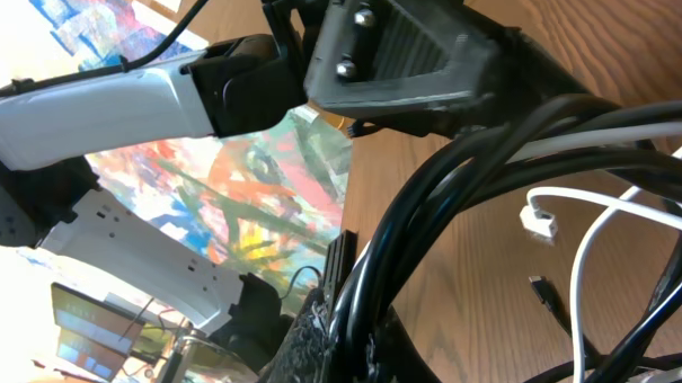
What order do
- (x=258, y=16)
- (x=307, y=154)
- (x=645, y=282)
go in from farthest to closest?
(x=307, y=154) > (x=258, y=16) > (x=645, y=282)

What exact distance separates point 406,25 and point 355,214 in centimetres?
55.7

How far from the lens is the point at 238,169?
3.573ft

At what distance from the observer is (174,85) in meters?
0.239

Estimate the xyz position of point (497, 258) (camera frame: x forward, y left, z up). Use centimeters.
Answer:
(33.9, -14.5, -6.2)

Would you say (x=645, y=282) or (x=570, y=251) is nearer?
(x=645, y=282)

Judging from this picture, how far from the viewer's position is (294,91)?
0.814 ft

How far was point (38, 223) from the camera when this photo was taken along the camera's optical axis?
309 millimetres

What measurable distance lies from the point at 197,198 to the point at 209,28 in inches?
23.24

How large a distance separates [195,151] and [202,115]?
34.41 inches

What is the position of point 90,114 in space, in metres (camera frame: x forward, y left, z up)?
(0.254, 0.177, 0.055)

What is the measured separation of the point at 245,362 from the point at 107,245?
0.204 meters

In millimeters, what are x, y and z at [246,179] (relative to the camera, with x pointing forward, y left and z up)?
(1116, 289, 36)

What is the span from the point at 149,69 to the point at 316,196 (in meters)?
0.889

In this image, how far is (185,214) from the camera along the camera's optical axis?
126.0 centimetres

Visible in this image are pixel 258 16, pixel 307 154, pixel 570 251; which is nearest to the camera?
pixel 570 251

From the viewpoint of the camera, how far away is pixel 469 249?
37.7 cm

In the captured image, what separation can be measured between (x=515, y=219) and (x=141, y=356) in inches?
84.74

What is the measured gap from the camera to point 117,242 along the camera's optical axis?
1.172ft

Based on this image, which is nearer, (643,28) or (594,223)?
(594,223)

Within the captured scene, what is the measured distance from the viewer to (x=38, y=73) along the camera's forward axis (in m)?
0.919

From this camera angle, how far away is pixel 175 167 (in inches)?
43.70

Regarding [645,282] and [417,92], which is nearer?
[417,92]
